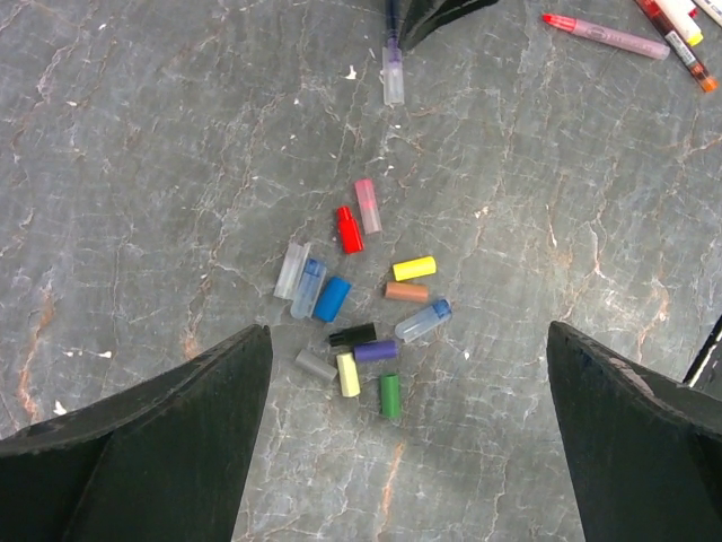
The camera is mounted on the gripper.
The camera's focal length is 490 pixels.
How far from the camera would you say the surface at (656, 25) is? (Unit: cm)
37.1 cm

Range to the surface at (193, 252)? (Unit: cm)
36.2 cm

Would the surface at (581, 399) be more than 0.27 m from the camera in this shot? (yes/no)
No

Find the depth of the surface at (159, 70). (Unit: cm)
36.7 cm

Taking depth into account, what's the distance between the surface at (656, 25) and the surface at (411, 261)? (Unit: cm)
28.0 cm

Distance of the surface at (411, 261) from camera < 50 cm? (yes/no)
Yes

